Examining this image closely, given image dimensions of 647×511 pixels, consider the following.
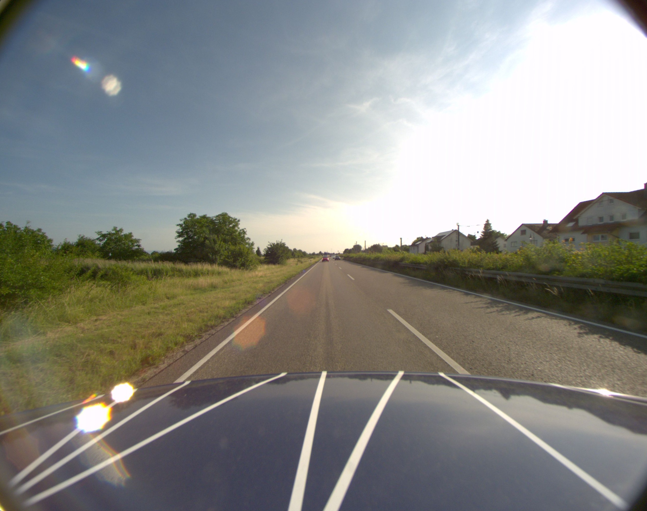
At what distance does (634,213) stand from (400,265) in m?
37.2

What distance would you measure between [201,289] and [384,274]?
12.8m

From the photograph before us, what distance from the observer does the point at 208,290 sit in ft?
44.9

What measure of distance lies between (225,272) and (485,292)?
24.3 metres

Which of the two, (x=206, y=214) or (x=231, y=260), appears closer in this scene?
(x=231, y=260)

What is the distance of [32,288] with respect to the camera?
264 inches

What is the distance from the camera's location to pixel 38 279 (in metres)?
6.72

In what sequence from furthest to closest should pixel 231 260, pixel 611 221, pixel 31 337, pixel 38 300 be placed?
pixel 611 221 > pixel 231 260 > pixel 38 300 > pixel 31 337

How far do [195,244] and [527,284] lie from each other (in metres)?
41.0

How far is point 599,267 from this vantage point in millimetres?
6454

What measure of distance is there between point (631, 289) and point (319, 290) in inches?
365

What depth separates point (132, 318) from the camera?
6.82m

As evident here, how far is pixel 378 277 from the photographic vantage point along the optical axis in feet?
52.4

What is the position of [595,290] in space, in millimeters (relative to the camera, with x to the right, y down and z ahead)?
(6507, 769, 5460)

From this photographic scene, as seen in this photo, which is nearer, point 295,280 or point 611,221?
point 295,280

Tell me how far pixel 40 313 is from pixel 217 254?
27920 mm

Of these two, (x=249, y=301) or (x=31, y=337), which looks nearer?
(x=31, y=337)

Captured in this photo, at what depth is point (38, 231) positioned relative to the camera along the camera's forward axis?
35540 millimetres

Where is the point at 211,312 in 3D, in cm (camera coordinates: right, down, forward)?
(-354, 169, 709)

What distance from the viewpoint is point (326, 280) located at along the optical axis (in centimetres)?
1546

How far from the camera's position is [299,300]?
8.74 m

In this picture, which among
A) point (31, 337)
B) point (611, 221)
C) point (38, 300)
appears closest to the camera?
point (31, 337)

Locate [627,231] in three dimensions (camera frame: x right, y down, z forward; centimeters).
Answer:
(4163, -362, 3128)
